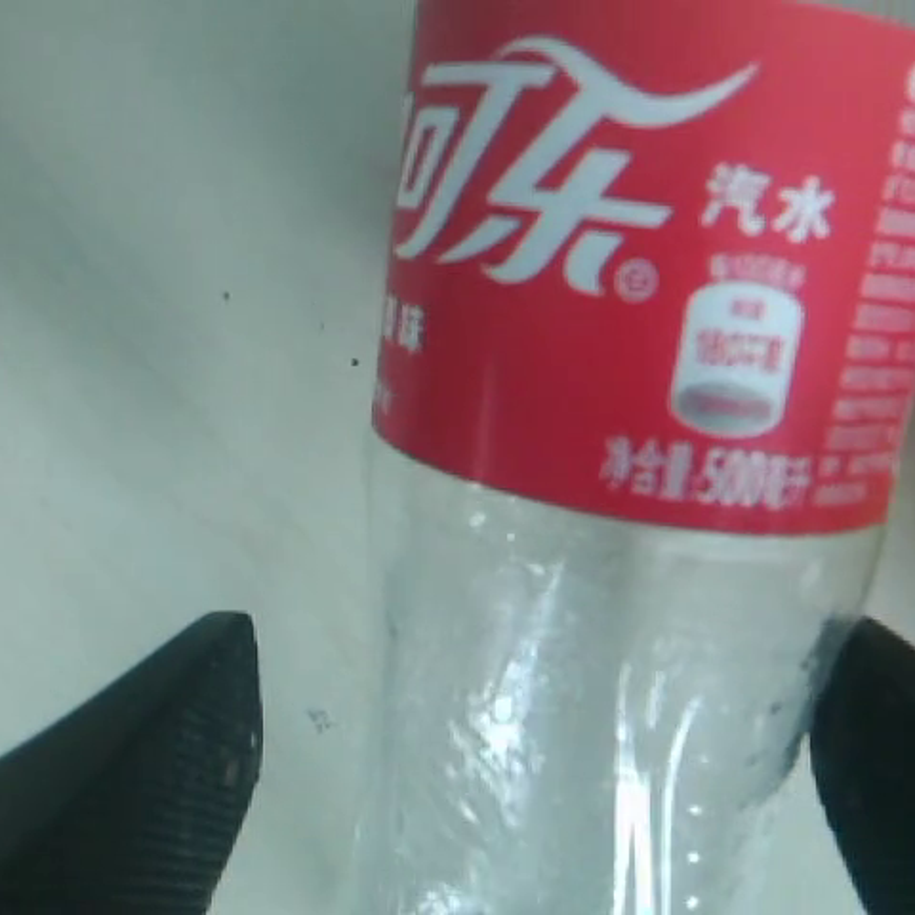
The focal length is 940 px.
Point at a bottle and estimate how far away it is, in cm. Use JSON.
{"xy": [671, 258], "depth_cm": 7.8}
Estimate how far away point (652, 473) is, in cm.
8.1
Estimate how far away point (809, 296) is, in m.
0.08
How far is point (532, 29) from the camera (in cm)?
8.0
